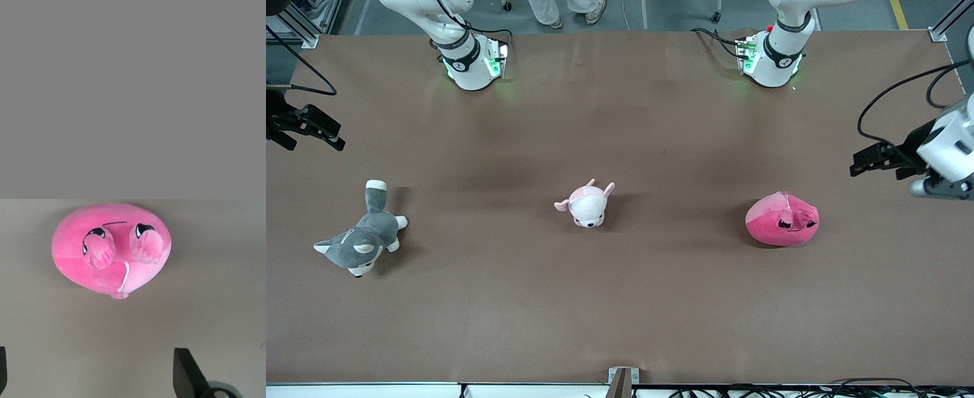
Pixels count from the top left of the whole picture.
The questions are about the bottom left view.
Along where the gripper points, the separation between its tips and the pink toy @ <111, 250> is 18.4 cm.
The gripper is lined up with the pink toy @ <111, 250> once it moves 1.4 cm right and 5.5 cm up.
